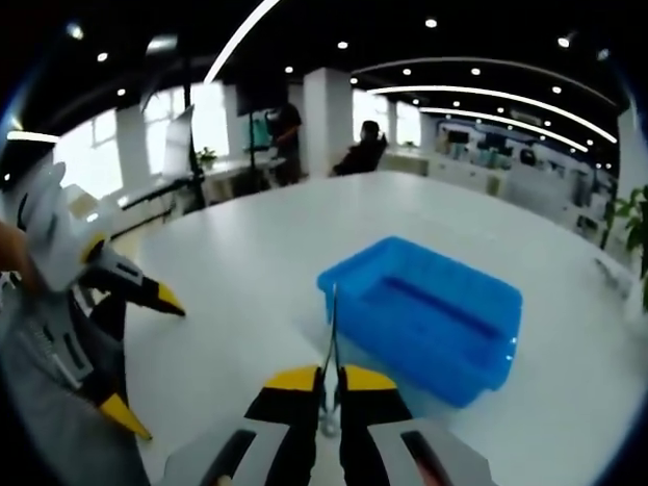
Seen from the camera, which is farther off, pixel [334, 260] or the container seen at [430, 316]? pixel [334, 260]
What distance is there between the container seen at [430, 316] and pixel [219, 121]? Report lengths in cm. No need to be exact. 462 centimeters
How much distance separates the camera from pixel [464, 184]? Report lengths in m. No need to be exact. 2.14 meters
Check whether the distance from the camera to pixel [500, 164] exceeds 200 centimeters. yes
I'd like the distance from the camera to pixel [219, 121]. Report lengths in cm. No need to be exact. 347 centimeters
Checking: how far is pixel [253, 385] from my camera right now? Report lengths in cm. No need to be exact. 14 centimeters
